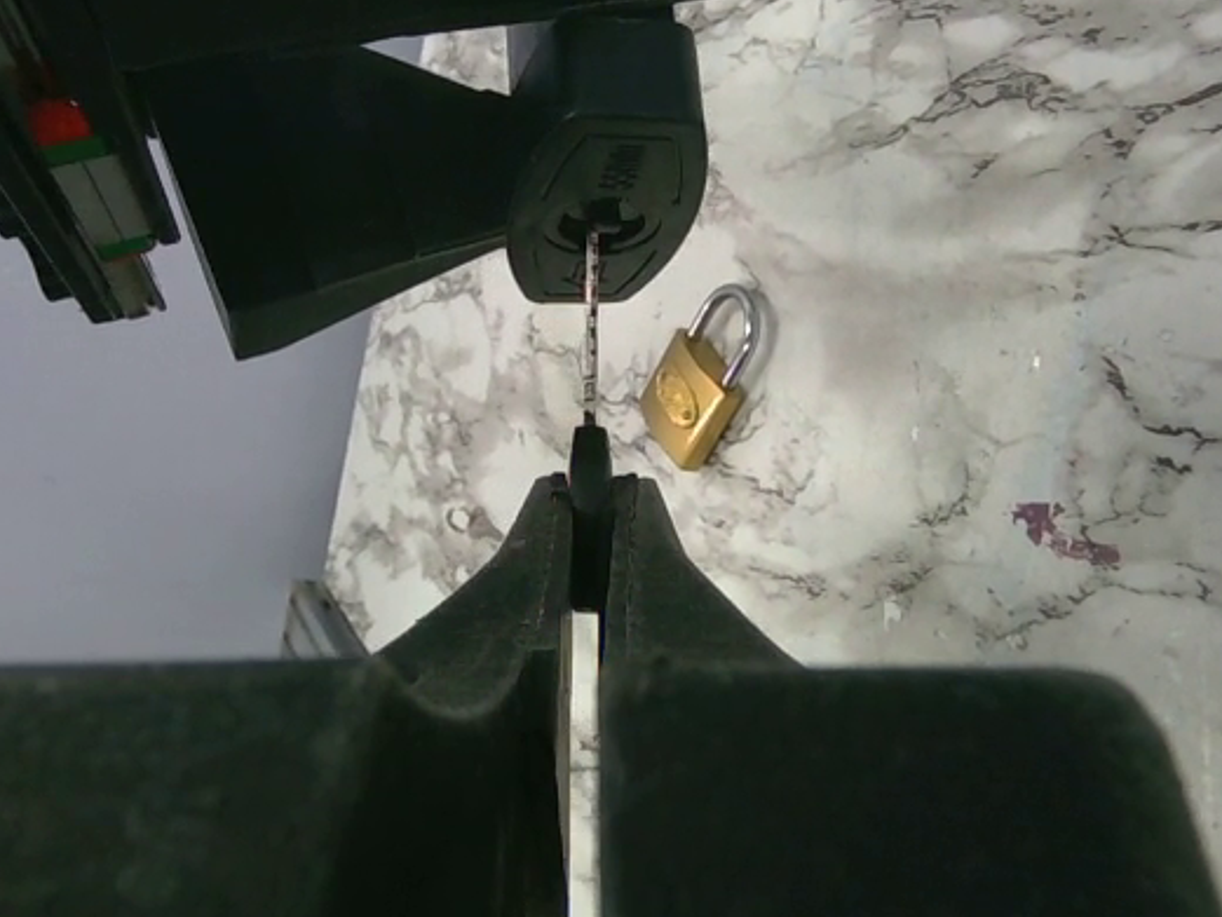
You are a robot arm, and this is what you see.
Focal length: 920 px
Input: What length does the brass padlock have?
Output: That's around 57mm.
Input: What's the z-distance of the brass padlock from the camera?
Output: Maybe 289mm.
